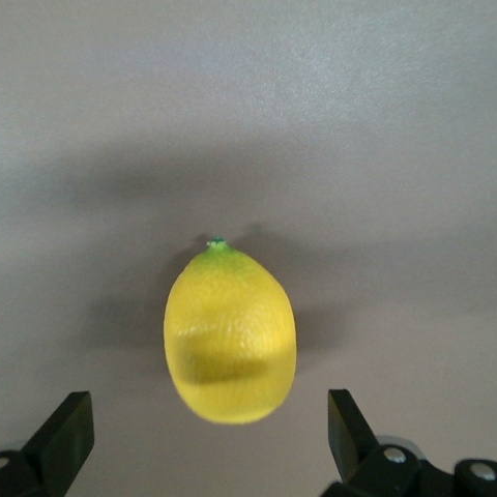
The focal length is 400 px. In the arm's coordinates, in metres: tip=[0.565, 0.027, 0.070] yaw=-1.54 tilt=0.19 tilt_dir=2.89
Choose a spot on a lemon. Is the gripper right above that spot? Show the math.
Lemon: pixel (230, 338)
Where the gripper would land: (214, 377)
Offset right in the image ~ 0.008 m
Offset up in the image ~ 0.018 m
Image right, in the arm's axes = (cos(yaw), sin(yaw)) = (cos(-1.54), sin(-1.54)) = (0.031, -1.000)
Image up, in the arm's axes = (-sin(yaw), cos(yaw)) = (1.000, 0.031)
Move = offset right * image right + offset up * image up = 0.008 * (0.031, -1.000) + 0.018 * (1.000, 0.031) = (0.018, -0.007) m
New position = tip + move = (0.565, 0.027) + (0.018, -0.007) = (0.583, 0.020) m
Length of the move = sqrt(0.018**2 + (-0.007)**2) = 0.019 m
Lined up (within 0.02 m)? 0.019 < 0.02, so yes
